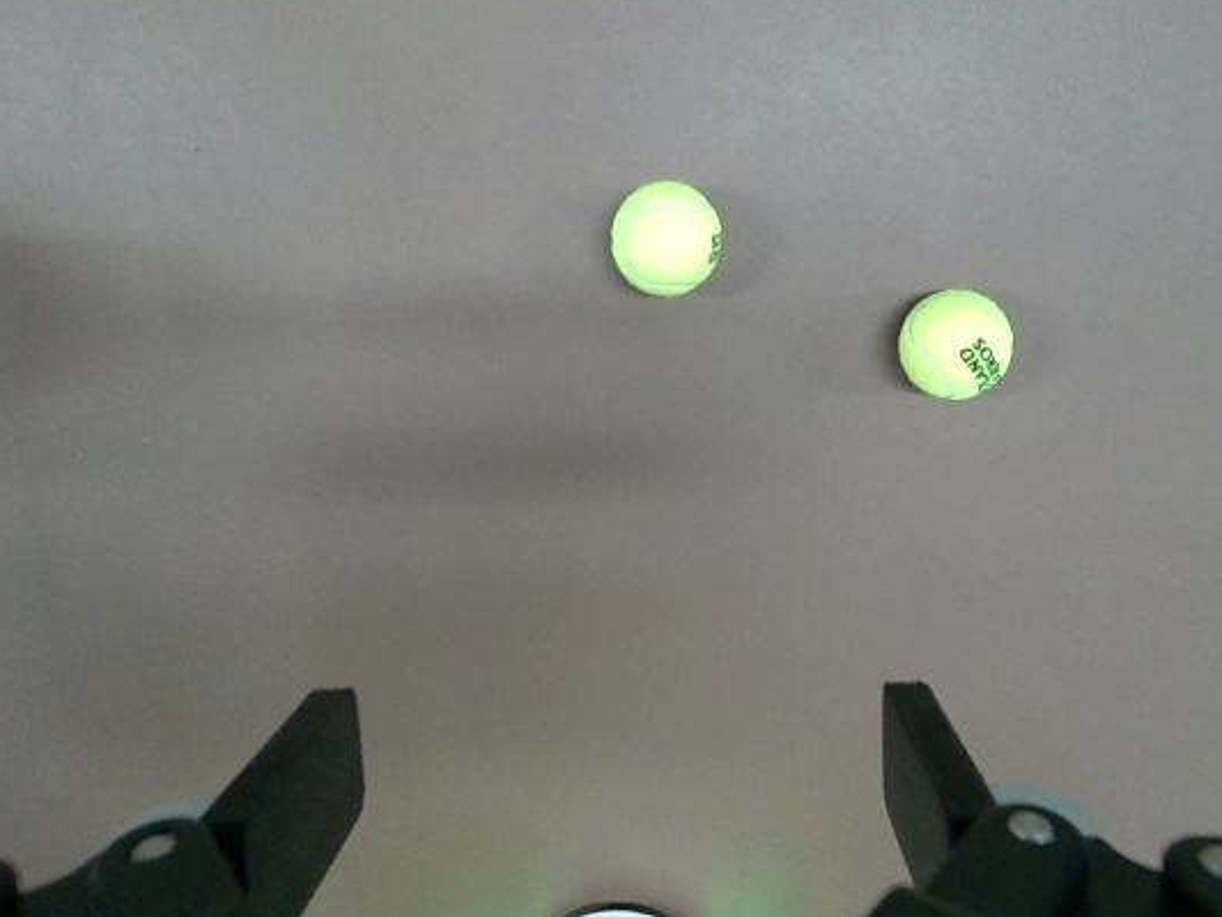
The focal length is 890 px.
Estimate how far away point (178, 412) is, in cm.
61.7
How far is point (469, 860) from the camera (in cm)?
68.8
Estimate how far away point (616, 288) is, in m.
0.58
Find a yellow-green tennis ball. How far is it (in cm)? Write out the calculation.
Location: (958, 332)
Opposite edges: (899, 344), (1011, 344)
Size in pixels = 1011 - 899 = 112 px
True size ~ 6.5 cm
Distance = focal length * true size / size in pixels = 890 * 6.5 / 112 = 51.7 cm
